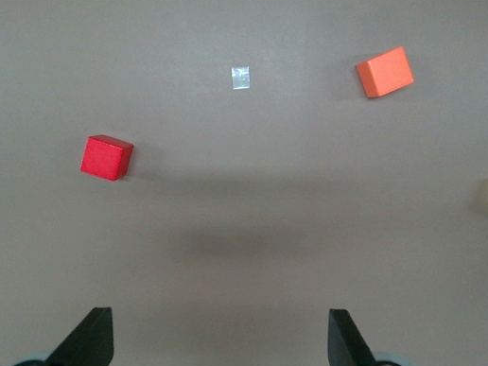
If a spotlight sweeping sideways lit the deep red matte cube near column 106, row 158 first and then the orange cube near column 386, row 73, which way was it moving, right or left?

right

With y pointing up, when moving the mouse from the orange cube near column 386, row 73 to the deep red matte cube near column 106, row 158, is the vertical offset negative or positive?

negative

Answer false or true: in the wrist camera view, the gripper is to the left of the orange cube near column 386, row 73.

true

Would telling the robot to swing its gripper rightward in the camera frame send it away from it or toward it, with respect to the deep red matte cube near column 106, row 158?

away from it

